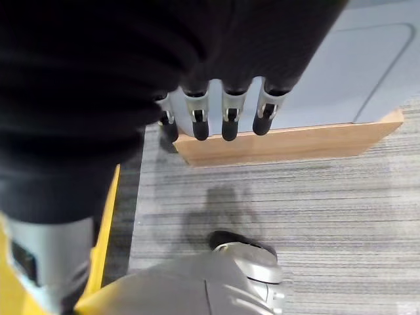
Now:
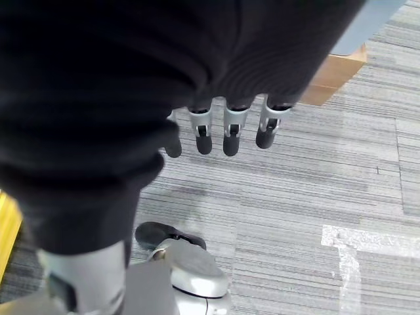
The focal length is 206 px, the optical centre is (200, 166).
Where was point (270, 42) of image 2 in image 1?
on the gripper
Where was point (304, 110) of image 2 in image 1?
[340, 164]
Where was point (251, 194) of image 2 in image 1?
[304, 278]
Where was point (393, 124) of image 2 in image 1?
out of view
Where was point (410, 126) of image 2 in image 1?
out of view
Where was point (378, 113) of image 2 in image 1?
out of view
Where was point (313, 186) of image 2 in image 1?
[374, 256]
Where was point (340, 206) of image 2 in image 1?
[412, 274]
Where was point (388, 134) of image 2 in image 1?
out of view
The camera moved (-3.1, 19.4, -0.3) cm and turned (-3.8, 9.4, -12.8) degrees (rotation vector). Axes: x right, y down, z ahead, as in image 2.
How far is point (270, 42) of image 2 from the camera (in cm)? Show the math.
In image 1: it moves with the camera, so can't triangulate
Depth ≈ 6.2 cm
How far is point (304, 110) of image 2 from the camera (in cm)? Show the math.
In image 1: (340, 164)
Lens distortion: small
Corrected for the turn = (340, 164) rotated by (3.8, -9.4, 12.8) degrees = (294, 176)
Shift in y = 176 - 110 = 66 px
Pixels from centre = 176 - 166 = 10 px
Depth = (focal length · move down - pixels from centre · move ahead) / shift = (206 · 19.4 - 10 · (-0.3)) / 66 = (3996.4 - (-3)) / 66 = 3999.4 / 66 = 60.6 cm
